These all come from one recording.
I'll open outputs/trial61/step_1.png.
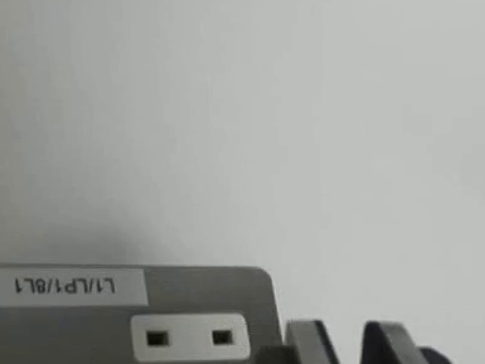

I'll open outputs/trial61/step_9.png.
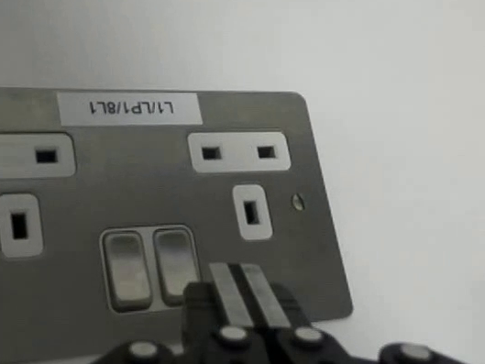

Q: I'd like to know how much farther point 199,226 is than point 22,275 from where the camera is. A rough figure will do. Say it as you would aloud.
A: thirty-four millimetres
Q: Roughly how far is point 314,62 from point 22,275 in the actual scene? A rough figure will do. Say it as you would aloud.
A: one hundred forty-three millimetres
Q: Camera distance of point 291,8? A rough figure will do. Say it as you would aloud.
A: two hundred sixty-two millimetres
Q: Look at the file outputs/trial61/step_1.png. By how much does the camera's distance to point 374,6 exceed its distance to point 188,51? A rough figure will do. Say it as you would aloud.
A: fifty-seven millimetres
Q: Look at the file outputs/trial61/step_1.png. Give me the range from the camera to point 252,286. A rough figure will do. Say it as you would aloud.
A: two hundred seventy-seven millimetres
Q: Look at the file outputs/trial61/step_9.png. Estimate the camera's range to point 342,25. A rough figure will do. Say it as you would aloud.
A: two hundred seventy-two millimetres
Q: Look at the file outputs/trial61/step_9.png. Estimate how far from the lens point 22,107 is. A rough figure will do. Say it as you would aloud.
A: one hundred ninety-two millimetres
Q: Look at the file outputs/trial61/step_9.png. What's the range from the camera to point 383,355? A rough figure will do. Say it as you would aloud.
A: one hundred twenty-five millimetres
